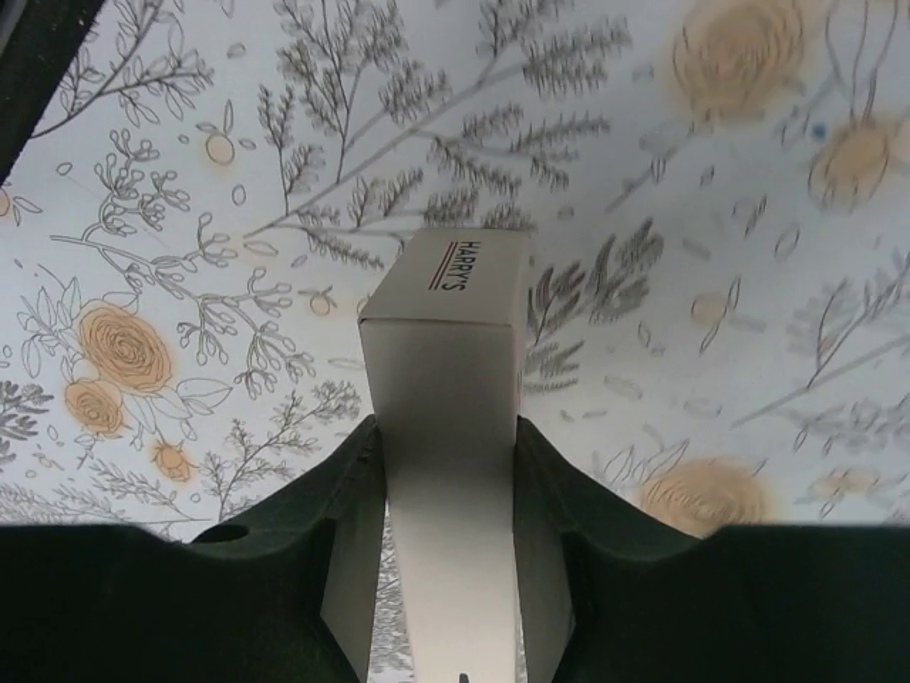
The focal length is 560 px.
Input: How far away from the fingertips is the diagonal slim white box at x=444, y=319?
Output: roughly 4.3 centimeters
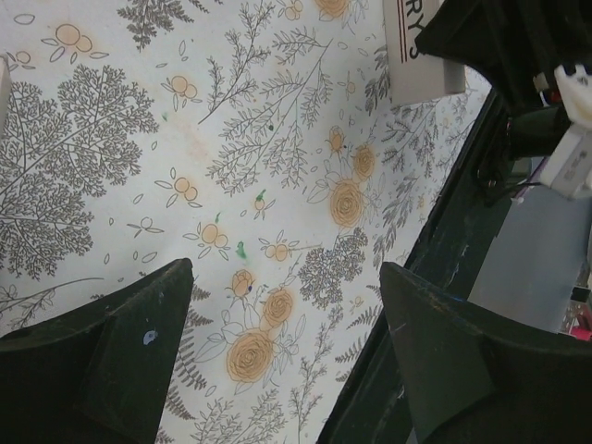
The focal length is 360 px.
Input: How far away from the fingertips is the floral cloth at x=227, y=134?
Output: roughly 12.7 centimeters
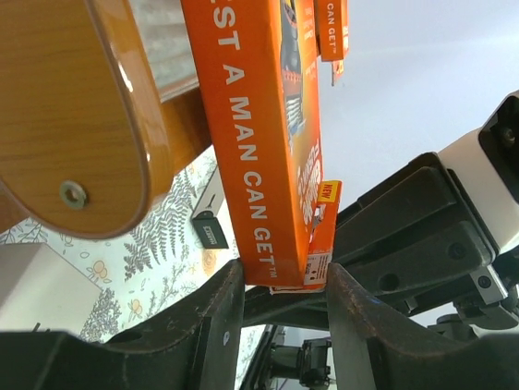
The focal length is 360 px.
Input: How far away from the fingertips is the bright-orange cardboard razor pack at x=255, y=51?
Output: roughly 8.5 centimeters
